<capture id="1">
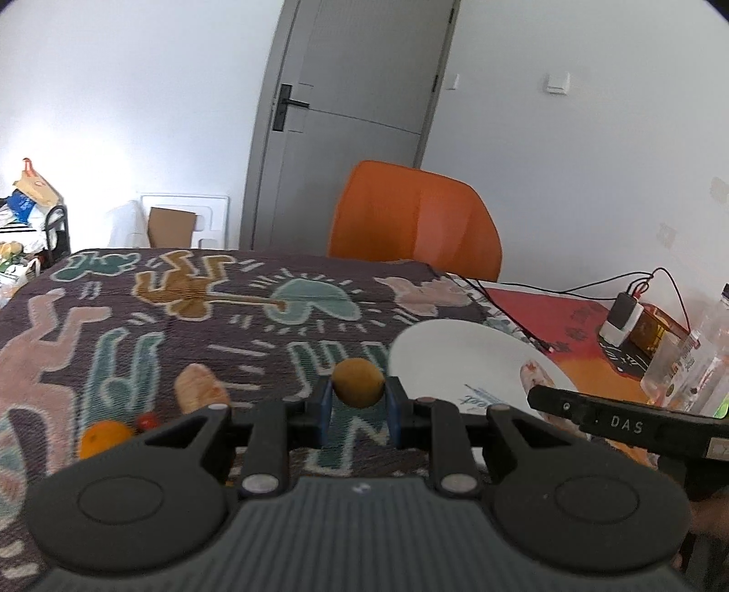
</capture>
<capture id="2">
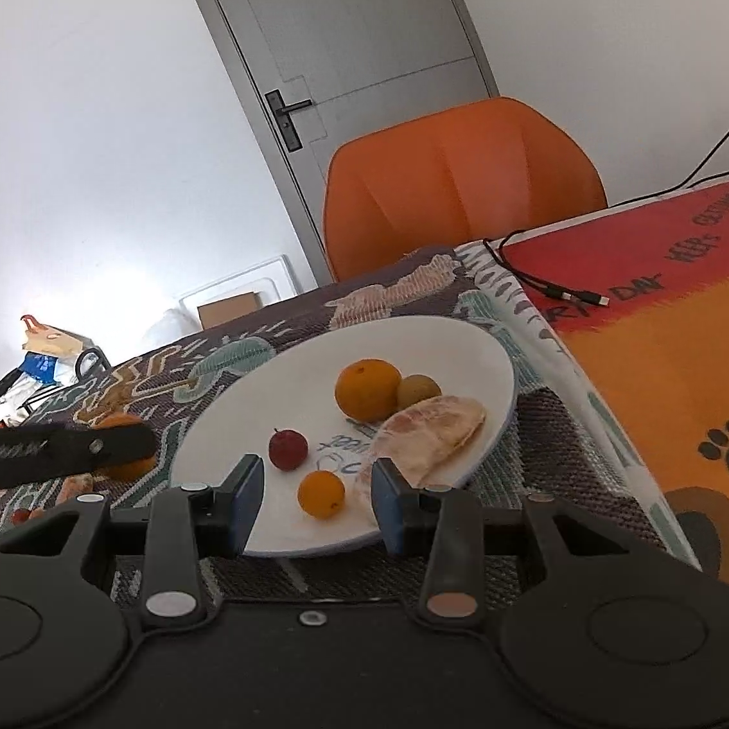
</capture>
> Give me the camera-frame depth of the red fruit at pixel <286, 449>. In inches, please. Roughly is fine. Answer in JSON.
{"value_in": 11}
